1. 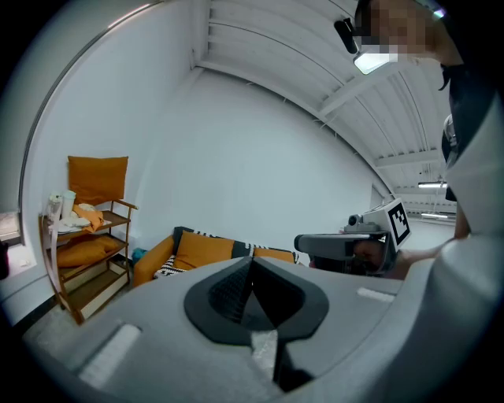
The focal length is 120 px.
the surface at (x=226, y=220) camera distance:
1.30 metres
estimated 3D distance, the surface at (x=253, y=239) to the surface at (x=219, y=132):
1.34 metres
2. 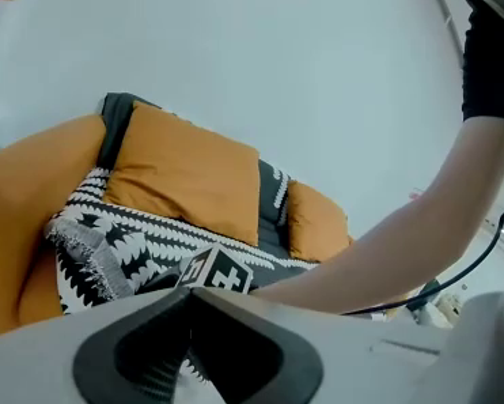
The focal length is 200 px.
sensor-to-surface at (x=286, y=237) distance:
0.85 metres
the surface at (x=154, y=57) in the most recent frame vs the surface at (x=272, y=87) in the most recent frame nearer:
the surface at (x=154, y=57) in the most recent frame
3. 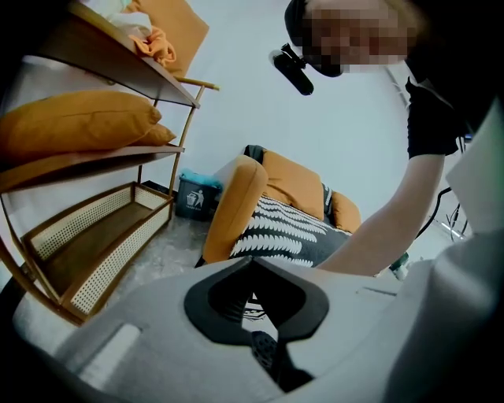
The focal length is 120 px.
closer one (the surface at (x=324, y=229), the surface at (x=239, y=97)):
the surface at (x=324, y=229)
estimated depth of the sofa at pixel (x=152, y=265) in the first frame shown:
0.59 metres
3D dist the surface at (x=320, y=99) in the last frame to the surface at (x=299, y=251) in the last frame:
1.22 metres
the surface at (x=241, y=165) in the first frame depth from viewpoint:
1.36 metres
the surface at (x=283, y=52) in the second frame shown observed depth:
0.84 metres
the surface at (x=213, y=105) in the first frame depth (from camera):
1.26 metres
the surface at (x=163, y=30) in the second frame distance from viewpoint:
0.58 metres
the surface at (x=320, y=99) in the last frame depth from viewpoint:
0.78 metres
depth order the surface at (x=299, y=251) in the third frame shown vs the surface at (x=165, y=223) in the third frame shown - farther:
the surface at (x=165, y=223) in the third frame shown
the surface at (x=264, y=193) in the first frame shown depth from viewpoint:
1.42 metres
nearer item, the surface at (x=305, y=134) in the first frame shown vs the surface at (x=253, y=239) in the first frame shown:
the surface at (x=253, y=239) in the first frame shown
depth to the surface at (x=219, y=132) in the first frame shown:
1.30 metres
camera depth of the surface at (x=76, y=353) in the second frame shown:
0.04 metres
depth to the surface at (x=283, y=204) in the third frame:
0.59 metres
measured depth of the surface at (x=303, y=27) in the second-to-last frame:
0.83 metres
